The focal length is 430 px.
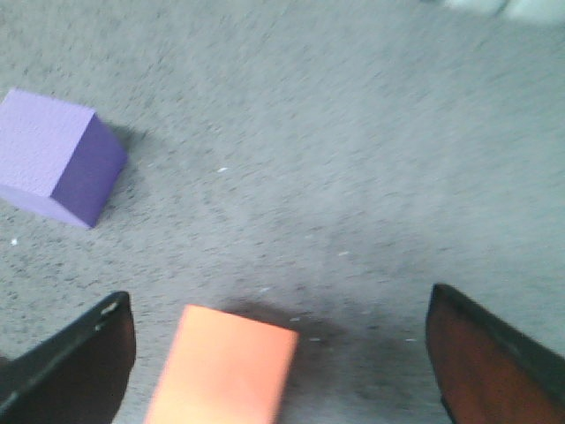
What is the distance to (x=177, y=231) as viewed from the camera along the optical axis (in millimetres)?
306

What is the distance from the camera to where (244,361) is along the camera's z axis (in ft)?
0.71

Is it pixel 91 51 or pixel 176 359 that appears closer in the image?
pixel 176 359

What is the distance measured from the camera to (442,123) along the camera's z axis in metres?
0.34

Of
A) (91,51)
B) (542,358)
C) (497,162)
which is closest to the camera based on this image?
(542,358)

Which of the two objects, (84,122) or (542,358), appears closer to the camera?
(542,358)

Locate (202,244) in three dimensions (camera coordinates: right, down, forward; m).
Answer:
(-0.054, 0.030, 0.302)

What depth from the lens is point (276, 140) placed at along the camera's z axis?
1.093ft

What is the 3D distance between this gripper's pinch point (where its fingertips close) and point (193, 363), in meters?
0.12

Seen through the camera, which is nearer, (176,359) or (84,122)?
(176,359)

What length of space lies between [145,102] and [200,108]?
4.4 centimetres

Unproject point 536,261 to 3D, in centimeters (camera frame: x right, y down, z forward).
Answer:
(17.3, 4.0, 29.5)

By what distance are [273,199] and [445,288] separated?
212 mm

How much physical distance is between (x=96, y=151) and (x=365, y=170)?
0.19 meters

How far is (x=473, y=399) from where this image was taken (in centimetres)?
9.2

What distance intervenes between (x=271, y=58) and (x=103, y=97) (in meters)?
0.14

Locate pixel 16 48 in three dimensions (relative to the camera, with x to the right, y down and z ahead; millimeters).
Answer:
(-222, -129, 369)

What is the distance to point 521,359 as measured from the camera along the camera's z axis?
0.08 m

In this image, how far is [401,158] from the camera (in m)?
0.33

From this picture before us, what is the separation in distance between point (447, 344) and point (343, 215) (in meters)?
0.21

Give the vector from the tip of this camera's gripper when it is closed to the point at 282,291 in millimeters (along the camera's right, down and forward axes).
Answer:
(-1, 28, 173)

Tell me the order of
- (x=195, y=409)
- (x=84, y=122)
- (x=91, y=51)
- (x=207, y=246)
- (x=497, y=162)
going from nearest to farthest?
(x=195, y=409) < (x=84, y=122) < (x=207, y=246) < (x=497, y=162) < (x=91, y=51)

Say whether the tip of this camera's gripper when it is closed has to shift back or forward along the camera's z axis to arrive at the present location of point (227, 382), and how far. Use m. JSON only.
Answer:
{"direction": "forward", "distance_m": 0.096}

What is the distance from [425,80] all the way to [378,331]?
0.20 metres

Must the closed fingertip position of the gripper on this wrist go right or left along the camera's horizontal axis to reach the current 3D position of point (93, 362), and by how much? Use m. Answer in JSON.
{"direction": "left", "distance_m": 0.041}

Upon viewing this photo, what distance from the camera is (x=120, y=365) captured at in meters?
0.10

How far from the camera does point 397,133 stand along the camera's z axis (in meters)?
0.33
